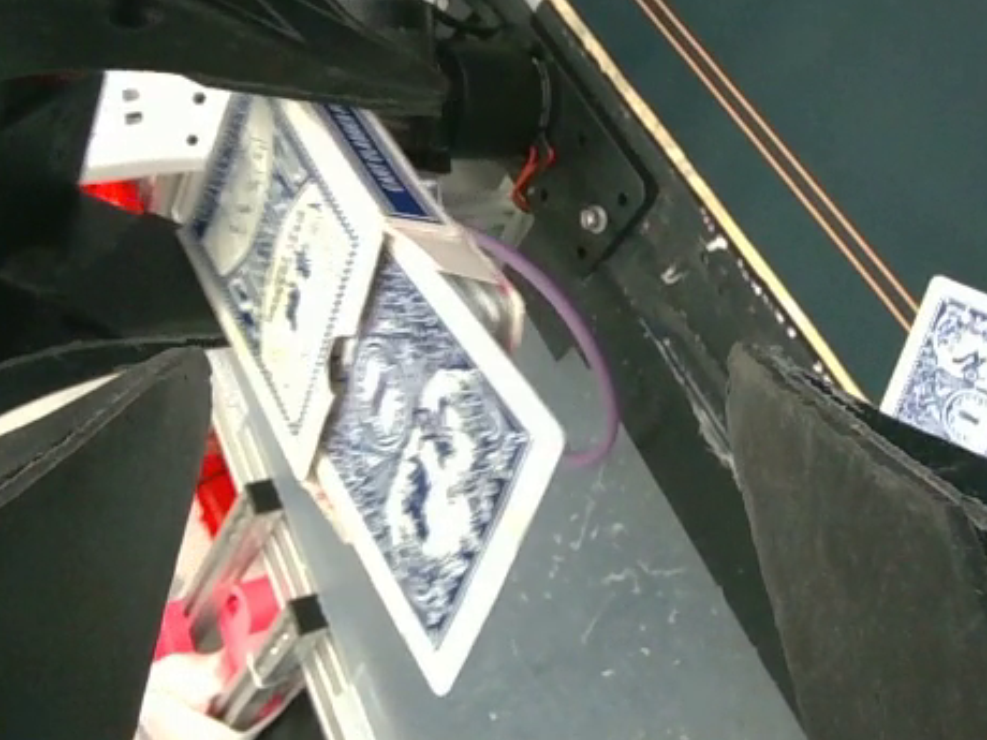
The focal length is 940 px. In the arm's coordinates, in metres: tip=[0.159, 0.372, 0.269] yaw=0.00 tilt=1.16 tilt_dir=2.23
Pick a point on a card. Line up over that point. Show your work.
Card: at (985, 363)
Where the gripper would land: (500, 407)
Gap right in the image ≈ -0.035 m, ignoring height (the point only appears right of the landing spot because of the viewpoint)
Gap up in the image ≈ -0.015 m, ignoring height (the point only appears above the landing spot because of the viewpoint)
Image right, in the arm's axes = (cos(yaw), sin(yaw)) = (cos(0.00), sin(0.00)) = (1.000, 0.000)
Image up, in the arm's axes = (-sin(yaw), cos(yaw)) = (0.000, 1.000)
Move = gap right * image right + gap up * image up = -0.035 * (1.000, 0.000) + (-0.015) * (0.000, 1.000) = (-0.035, -0.015) m
New position = tip + move = (0.159, 0.372) + (-0.035, -0.015) = (0.124, 0.357) m
Distance to move = sqrt((-0.035)^2 + (-0.015)^2) = 0.038 m
Lined up before the move (within 0.02 m)? 0.038 >= 0.02, so no
